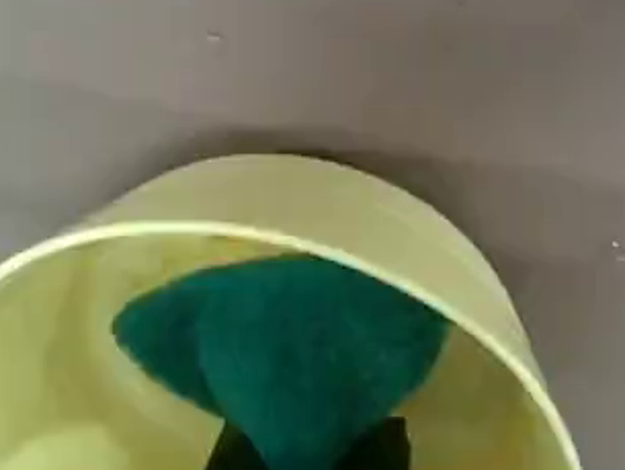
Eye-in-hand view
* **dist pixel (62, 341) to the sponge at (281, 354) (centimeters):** 6
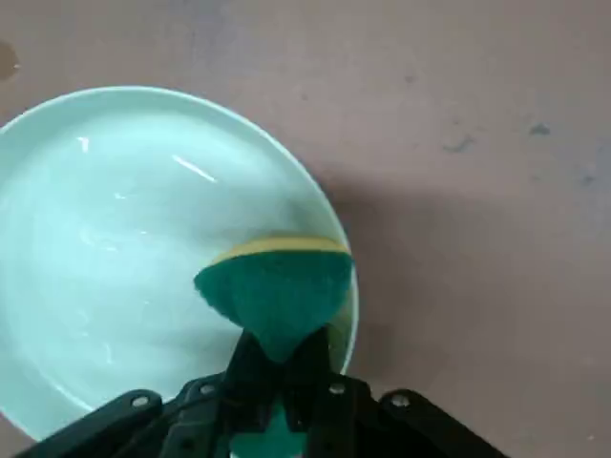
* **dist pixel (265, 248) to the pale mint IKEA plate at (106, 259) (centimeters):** 9
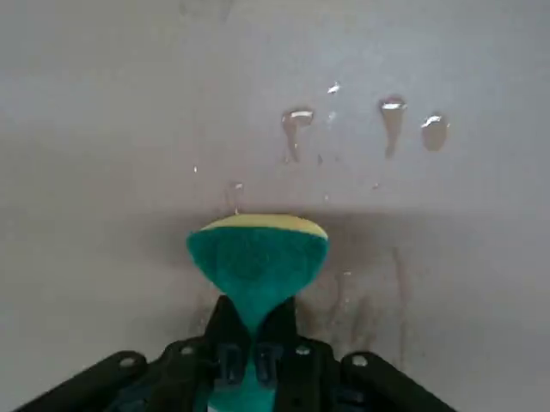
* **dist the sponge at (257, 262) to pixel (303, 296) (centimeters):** 6
